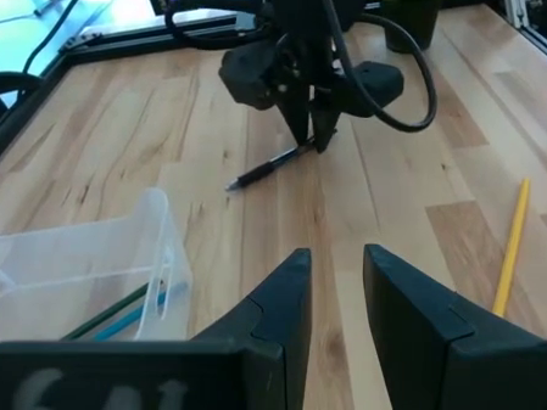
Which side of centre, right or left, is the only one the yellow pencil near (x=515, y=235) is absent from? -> Left
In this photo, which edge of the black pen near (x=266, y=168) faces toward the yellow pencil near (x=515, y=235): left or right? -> Right
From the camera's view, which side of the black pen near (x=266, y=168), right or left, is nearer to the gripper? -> Right
